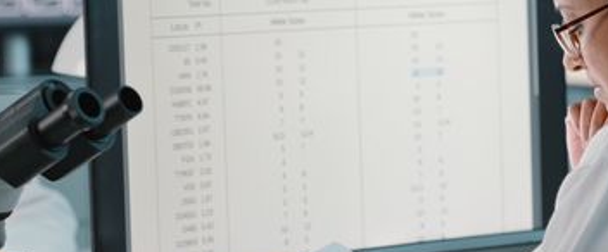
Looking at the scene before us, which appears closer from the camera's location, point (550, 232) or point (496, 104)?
point (550, 232)

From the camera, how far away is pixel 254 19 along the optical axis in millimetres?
1749

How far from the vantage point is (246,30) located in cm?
174

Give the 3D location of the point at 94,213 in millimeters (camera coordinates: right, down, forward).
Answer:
(-197, 82, 1650)

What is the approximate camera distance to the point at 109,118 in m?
1.35

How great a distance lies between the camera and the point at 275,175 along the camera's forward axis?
5.81ft

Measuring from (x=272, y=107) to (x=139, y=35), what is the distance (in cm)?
17

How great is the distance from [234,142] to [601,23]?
1.45 feet

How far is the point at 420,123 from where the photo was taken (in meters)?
1.86

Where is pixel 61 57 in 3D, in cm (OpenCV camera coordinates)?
(-26, -7, 189)

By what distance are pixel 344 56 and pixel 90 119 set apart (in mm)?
534

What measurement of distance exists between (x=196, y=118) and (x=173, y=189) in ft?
0.24

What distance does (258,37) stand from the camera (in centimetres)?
175

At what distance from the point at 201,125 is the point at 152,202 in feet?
0.30

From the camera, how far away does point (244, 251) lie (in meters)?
1.76

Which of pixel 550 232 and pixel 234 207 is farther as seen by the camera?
pixel 234 207

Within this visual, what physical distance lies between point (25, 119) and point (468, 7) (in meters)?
0.68

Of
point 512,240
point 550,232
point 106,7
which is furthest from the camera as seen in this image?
point 512,240

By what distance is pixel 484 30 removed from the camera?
190 cm

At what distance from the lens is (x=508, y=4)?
6.28 ft

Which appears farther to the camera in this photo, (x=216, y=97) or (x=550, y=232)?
(x=216, y=97)

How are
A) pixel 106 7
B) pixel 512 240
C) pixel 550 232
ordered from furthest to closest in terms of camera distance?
pixel 512 240 → pixel 106 7 → pixel 550 232

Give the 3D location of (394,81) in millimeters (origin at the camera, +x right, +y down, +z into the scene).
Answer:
(95, -46, 1841)
